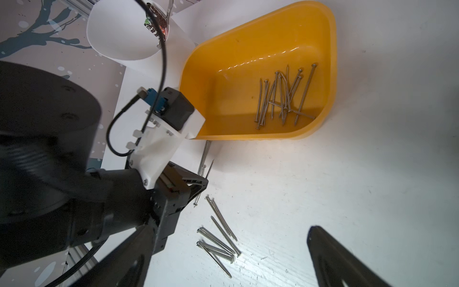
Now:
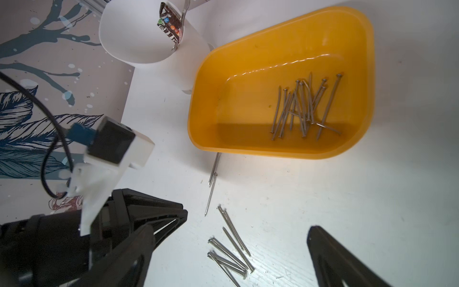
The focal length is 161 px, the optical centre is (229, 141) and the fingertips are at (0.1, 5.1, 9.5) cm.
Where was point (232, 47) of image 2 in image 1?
[216, 42]
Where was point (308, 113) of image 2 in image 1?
[285, 103]
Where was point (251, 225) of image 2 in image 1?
[237, 212]
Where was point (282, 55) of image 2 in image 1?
[261, 49]
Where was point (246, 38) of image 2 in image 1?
[228, 33]
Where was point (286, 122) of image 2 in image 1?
[267, 111]
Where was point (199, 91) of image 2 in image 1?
[186, 85]
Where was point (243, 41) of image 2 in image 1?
[225, 36]
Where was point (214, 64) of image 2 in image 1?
[200, 59]
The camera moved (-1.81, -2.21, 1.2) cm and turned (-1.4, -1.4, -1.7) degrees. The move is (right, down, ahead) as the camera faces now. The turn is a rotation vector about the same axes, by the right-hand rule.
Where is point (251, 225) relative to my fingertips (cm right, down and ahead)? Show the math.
Same point in image 1: (237, 212)
Lens distortion: small
With the camera's turn undone = (237, 212) rotated by (1.4, 1.4, 1.7) degrees = (239, 208)
Shift in y = 208 - 225 = -17 px
Pixels from centre = 208 - 141 = 67 px
Depth = (focal length * move down - pixels from centre * move ahead) / shift = (161 * (-2.21) - 67 * 1.2) / (-17) = (-355.81 - 80.4) / (-17) = -436.21 / (-17) = 25.7 cm
Right of the camera ~ 3.5 cm
Down from the camera ~ 12.5 cm
From the fingertips = (right, down, depth) - fingertips = (3.5, 12.5, 25.7) - (0.1, 5.1, 9.5) = (3.4, 7.4, 16.2) cm
If I closed now, would that point be between the fingertips? no
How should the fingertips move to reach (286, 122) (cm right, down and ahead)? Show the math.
Same point in image 1: (267, 111)
Lens distortion: small
With the camera's turn undone = (267, 111) rotated by (1.4, 1.4, 1.7) degrees = (272, 108)
Shift in x = 272 - 286 = -14 px
Pixels from centre = 272 - 229 = 43 px
Depth = (focal length * move right - pixels from centre * move ahead) / shift = (161 * (-1.81) - 43 * 1.2) / (-14) = (-291.41 - 51.6) / (-14) = -343.01 / (-14) = 24.5 cm
Right of the camera = (x - centre x) * depth / focal length = (286 - 229) * 24.5 / 161 = 8.7 cm
Down from the camera = (y - centre y) * depth / focal length = (122 - 141) * 24.5 / 161 = -2.9 cm
From the fingertips = (right, down, depth) - fingertips = (8.7, -2.9, 24.5) - (0.1, 5.1, 9.5) = (8.6, -8.0, 15.0) cm
If I closed now, would that point be between the fingertips? no
